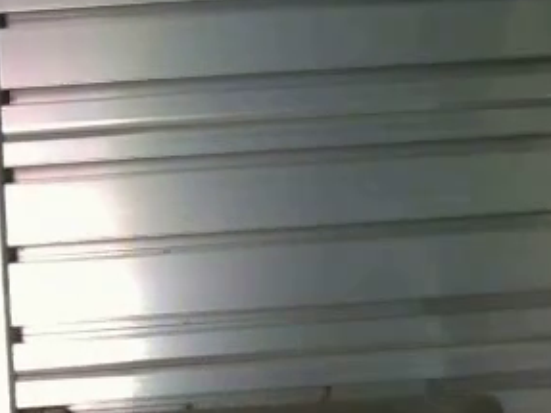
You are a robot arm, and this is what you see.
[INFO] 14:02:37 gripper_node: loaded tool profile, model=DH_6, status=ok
<question>Measure the straight-line distance from the point at (281, 120) to the spot at pixel (500, 125). Report lengths in centimetres. Tell me briefly.</question>
<answer>Around 11cm, point to point.</answer>
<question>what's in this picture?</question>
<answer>A close view of a silvery, metallic-looking surface with dark grooves running across it and bright glare on the left.</answer>
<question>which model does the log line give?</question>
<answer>DH_6</answer>
<question>Let me check the distance from the spot at pixel (482, 302) to the spot at pixel (104, 72). Report lengths in centimetres. Tell me briefly.</question>
<answer>I get 22cm.</answer>
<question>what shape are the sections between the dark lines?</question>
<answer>They're long, straight strips.</answer>
<question>Determine the distance from the spot at pixel (14, 404) to the spot at pixel (269, 402). Report lengths in centimetres. Tell me briefly.</question>
<answer>About 13cm apart.</answer>
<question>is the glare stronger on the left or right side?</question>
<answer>left side</answer>
<question>Estimate depth: the point at (281, 120). Report lengths in centimetres. Tell me briefly.</question>
<answer>39cm from the camera.</answer>
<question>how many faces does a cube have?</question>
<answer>A cube has six faces.</answer>
